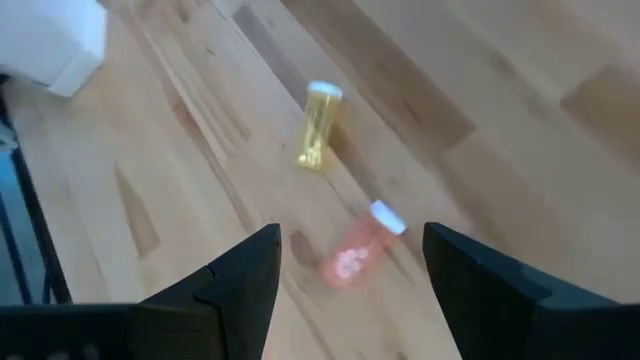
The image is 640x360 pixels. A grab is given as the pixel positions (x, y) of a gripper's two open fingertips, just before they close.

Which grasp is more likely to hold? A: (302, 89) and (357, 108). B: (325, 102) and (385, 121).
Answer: A

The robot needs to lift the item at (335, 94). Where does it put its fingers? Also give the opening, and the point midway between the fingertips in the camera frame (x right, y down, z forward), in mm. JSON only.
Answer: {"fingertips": [[293, 91], [363, 113]], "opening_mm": 63, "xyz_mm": [0, -60, 252]}

